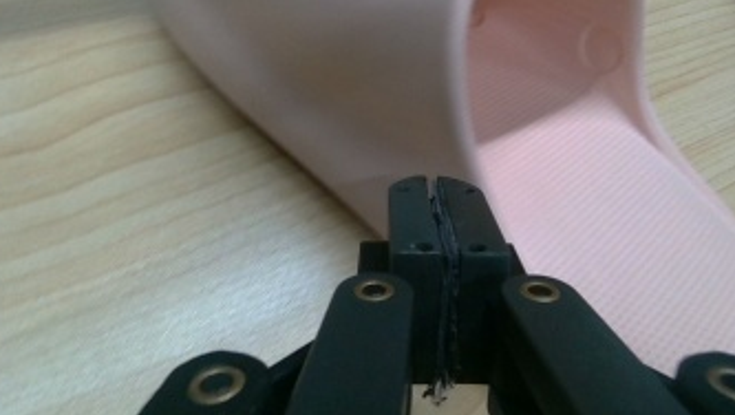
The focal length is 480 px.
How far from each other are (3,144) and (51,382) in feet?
0.224

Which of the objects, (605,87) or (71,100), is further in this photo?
(605,87)

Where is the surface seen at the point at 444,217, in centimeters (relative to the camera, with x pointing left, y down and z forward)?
(-1.6, 0.2, 9.6)

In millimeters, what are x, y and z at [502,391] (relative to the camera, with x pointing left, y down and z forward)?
(-22, 30, 75)

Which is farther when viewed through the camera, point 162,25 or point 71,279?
point 162,25

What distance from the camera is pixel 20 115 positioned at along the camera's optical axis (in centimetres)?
14.3

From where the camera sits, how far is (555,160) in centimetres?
17.3

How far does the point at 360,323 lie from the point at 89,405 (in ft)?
0.269

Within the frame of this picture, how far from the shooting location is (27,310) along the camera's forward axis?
11.9cm

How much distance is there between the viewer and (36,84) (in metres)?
0.149

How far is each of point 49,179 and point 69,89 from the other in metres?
0.031

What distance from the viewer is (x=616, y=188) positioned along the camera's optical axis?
6.75 inches

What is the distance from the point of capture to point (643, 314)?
14.2 centimetres

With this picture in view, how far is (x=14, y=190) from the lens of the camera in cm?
13.2

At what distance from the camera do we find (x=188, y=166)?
0.146 metres

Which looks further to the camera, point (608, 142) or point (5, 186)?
point (608, 142)

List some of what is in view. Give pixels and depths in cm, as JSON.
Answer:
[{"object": "pink slipper", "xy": [548, 168], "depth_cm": 17.1}, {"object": "wooden table", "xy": [98, 215], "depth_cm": 13.4}]

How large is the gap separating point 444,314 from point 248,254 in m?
0.072
